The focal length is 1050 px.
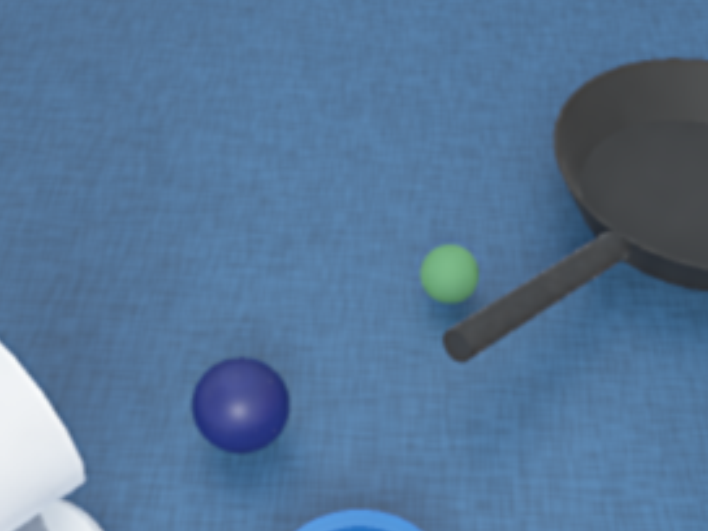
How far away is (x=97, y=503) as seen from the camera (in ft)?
2.013

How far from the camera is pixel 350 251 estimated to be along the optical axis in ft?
2.479

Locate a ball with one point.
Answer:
[449,274]

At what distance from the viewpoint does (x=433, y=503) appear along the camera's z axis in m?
0.610

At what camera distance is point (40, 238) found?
0.763 meters

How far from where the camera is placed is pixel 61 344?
69.6 centimetres

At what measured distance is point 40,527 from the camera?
50.7 cm
